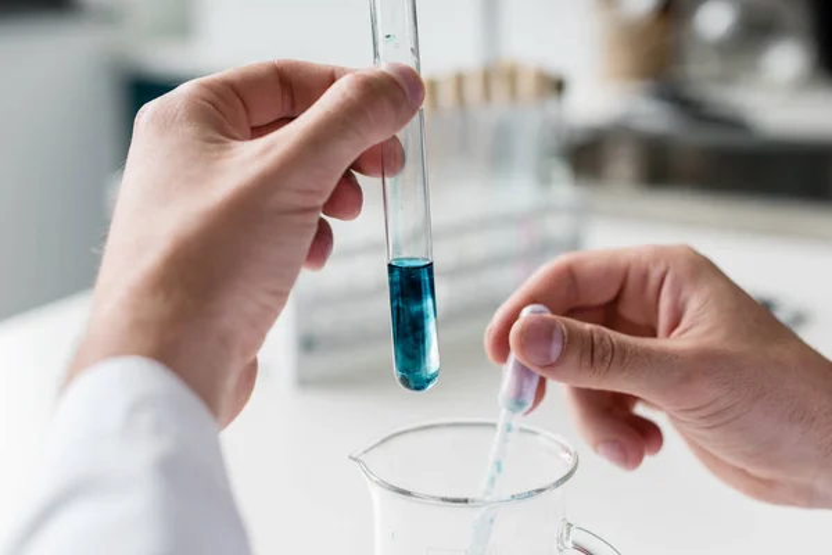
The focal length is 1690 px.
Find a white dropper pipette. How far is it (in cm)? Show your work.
Position in the image: (520, 376)
Opposite edges: (513, 414), (535, 304)
Apparent size = √((535 - 513)² + (414 - 304)²) = 112 px
Real size ≈ 4.5 cm
Depth = focal length × real size / apparent size = 1690 × 4.5 / 112 = 67.9 cm
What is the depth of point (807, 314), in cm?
103.4
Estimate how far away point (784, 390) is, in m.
0.744
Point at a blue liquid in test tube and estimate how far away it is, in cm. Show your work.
Position in the image: (413, 322)
Opposite edges: (409, 258), (419, 390)
Apparent size = √((419 - 409)² + (390 - 258)²) = 132 px
Real size ≈ 5.2 cm
Depth = focal length × real size / apparent size = 1690 × 5.2 / 132 = 66.6 cm
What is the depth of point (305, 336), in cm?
95.3
